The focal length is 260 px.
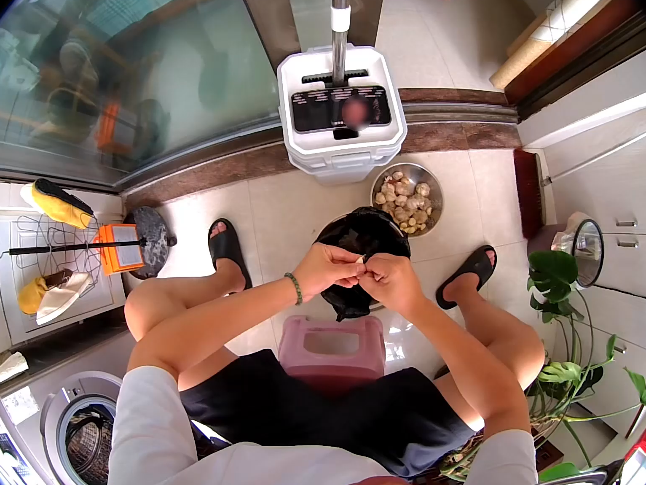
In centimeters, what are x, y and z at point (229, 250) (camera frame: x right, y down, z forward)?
(-31.0, 2.6, 82.6)

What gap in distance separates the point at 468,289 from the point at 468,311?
98 millimetres

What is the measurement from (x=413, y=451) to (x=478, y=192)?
32.89 inches

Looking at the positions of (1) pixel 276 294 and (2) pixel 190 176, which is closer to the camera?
(1) pixel 276 294

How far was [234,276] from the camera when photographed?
2.565ft

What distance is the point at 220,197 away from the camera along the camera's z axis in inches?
34.43

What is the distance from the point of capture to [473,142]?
80.5cm

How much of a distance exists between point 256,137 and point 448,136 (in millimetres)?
669

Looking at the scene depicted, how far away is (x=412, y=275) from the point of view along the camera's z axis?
37.9cm

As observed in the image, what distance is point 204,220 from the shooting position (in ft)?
2.922

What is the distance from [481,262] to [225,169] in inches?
37.15

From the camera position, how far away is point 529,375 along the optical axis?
0.931 feet

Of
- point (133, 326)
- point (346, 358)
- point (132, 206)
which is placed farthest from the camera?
point (132, 206)

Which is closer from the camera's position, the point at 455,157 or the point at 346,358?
the point at 346,358

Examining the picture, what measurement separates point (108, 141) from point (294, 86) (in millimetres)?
877

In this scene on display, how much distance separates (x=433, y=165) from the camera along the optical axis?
2.615ft

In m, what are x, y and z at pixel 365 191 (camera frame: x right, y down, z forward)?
(0.136, -0.164, 0.809)

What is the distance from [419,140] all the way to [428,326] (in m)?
0.673

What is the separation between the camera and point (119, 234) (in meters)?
0.740

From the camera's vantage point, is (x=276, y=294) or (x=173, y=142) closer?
(x=276, y=294)

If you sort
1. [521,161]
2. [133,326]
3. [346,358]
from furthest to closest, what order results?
[521,161] > [346,358] > [133,326]

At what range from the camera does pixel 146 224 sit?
0.840m

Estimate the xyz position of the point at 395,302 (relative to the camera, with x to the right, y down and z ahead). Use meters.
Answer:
(0.112, 0.092, 0.382)
